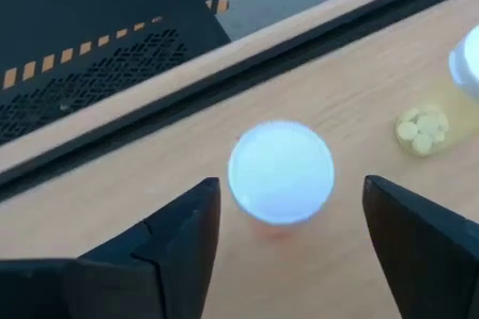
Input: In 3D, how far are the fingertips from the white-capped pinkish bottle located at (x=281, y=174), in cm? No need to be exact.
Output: 3
